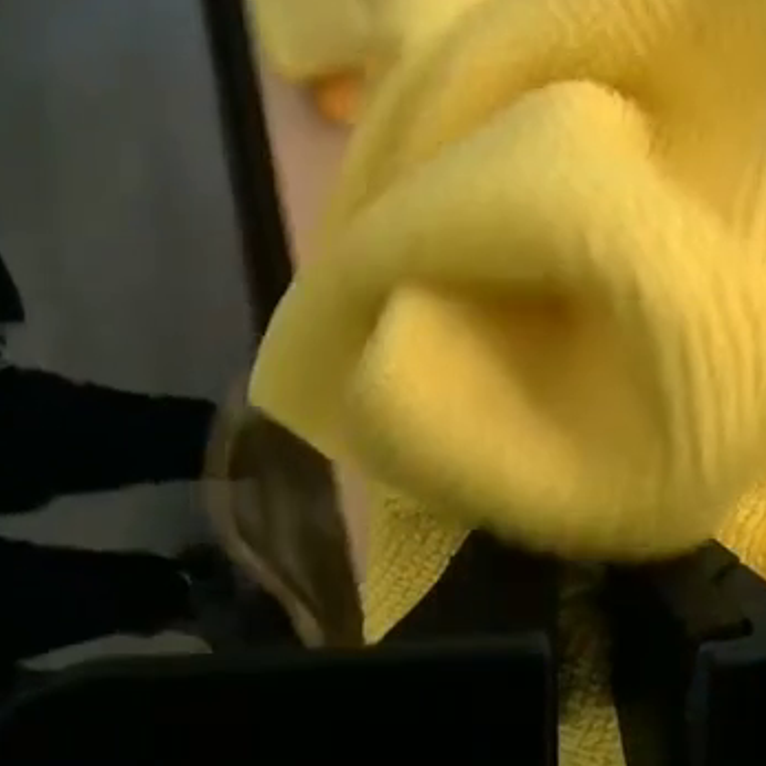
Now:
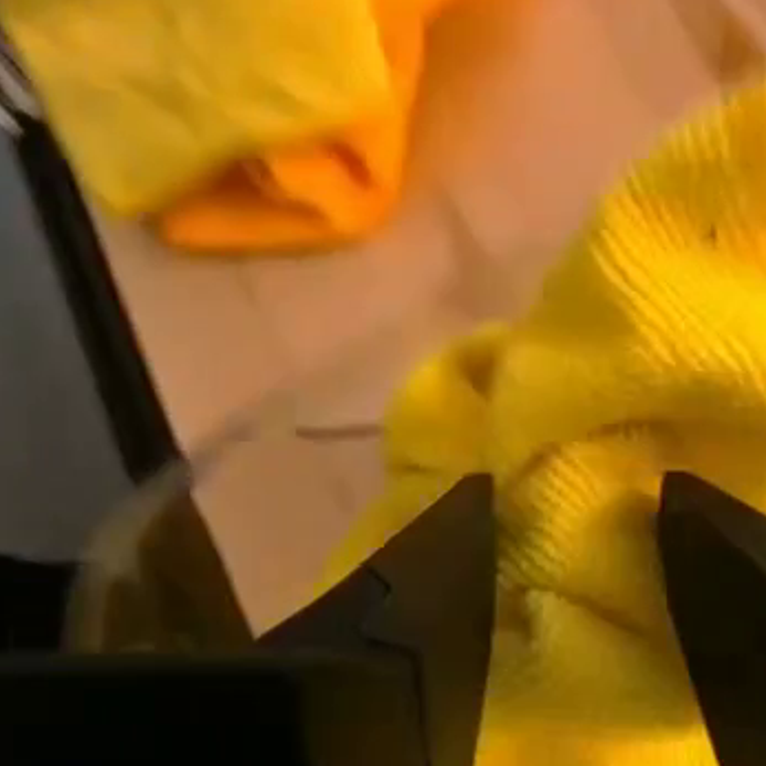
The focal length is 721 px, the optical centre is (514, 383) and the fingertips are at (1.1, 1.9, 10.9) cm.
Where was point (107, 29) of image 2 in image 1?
out of view
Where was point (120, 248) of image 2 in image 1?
[280, 110]
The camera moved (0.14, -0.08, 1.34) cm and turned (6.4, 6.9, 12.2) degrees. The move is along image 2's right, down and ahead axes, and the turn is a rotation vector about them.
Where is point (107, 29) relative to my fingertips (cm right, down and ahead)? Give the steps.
In image 1: out of view, so can't triangulate
Depth by eye ≈ 20.8 cm
Right of the camera ≈ -11.9 cm
Down from the camera ≈ -10.4 cm
From the fingertips = (right, down, depth) − fingertips = (-11.9, -10.4, 20.8) − (1.1, 1.9, 10.9) = (-13.0, -12.3, 9.9) cm
If I closed now, would that point be between the fingertips? no
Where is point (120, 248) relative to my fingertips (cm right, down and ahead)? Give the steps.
In image 1: (280, 110)
Lens distortion: small, but the point shifts too little to triangulate reliably
Depth by eye ≈ 26.0 cm
Right of the camera ≈ -14.4 cm
Down from the camera ≈ -4.9 cm
From the fingertips = (right, down, depth) − fingertips = (-14.4, -4.9, 26.0) − (1.1, 1.9, 10.9) = (-15.5, -6.8, 15.1) cm
If I closed now, would that point be between the fingertips? no
